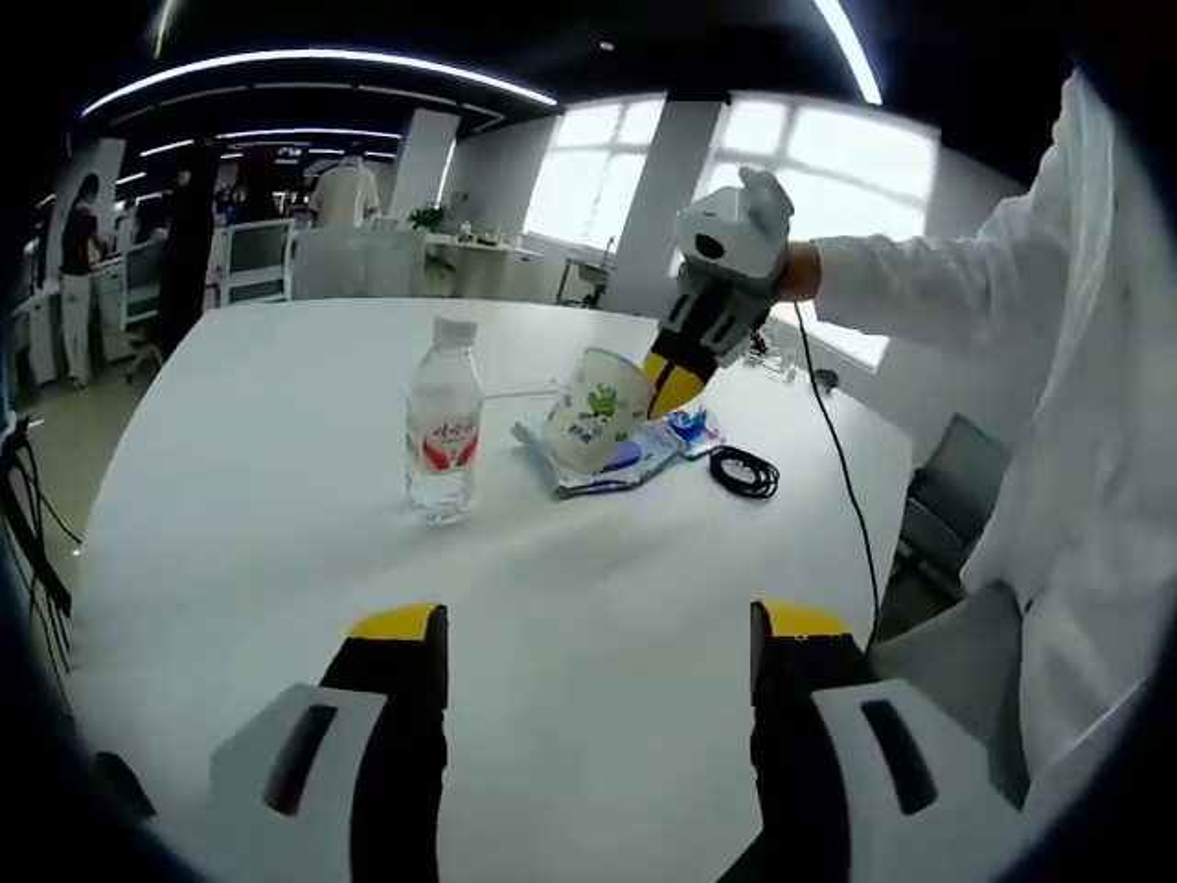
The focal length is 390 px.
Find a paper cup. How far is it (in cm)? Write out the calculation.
Position in the image: (607, 396)
Opposite edges: (568, 466), (629, 361)
Apparent size = √((629 - 568)² + (466 - 361)²) = 121 px
True size ≈ 8.7 cm
Depth = focal length × true size / apparent size = 390 × 8.7 / 121 = 28.0 cm
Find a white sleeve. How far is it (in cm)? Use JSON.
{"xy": [879, 271], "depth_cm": 24.1}
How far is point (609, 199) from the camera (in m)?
3.261
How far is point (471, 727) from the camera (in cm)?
17.4
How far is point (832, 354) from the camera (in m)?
2.091
